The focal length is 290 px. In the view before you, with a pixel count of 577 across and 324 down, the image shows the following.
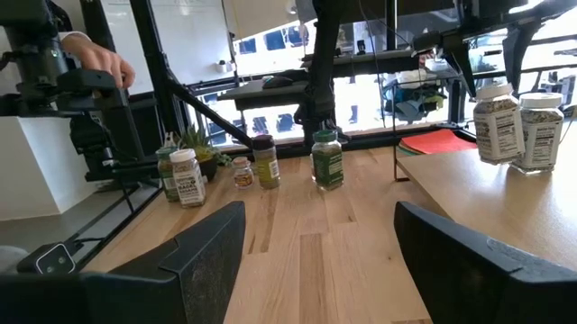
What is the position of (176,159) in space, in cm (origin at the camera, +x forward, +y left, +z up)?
(53.9, 21.8, 0.7)

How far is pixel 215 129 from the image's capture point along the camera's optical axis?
786mm

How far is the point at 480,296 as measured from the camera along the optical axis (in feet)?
0.21

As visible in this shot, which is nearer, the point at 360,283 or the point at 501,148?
the point at 360,283

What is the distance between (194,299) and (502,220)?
36.5 centimetres

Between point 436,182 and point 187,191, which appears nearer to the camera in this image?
point 436,182

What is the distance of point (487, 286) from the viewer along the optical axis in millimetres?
62

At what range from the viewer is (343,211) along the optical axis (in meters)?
0.47

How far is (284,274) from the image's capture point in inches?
13.98

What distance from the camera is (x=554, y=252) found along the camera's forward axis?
0.885ft

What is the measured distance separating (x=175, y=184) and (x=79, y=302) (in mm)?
588

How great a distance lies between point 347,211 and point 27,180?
3.03 meters

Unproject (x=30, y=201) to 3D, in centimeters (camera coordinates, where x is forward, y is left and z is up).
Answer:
(248.6, 226.7, -32.2)

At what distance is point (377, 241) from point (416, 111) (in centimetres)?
296.9

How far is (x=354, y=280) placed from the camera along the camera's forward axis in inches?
13.01

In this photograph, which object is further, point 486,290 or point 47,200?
point 47,200

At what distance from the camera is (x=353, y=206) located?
1.593 feet
